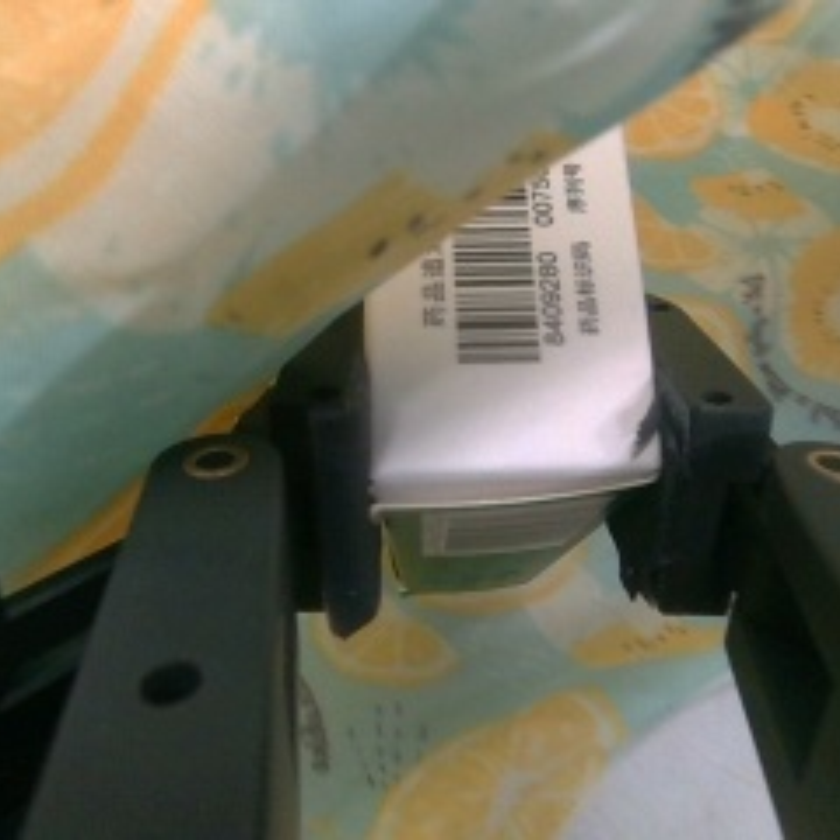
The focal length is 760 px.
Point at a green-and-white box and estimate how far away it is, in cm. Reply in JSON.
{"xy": [509, 341], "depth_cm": 8.8}
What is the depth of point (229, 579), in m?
0.061
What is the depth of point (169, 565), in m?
0.063
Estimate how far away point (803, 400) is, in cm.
19.3
